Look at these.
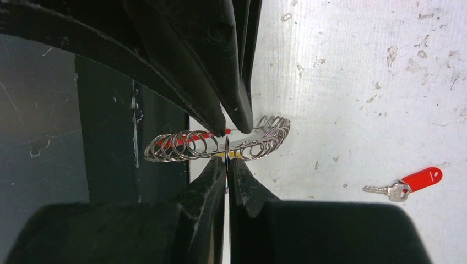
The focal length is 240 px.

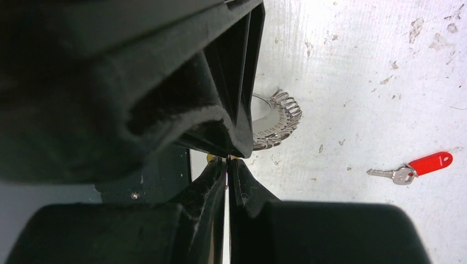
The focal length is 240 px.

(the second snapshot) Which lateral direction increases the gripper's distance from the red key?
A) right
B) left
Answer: B
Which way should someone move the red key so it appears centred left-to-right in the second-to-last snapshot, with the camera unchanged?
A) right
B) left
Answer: B
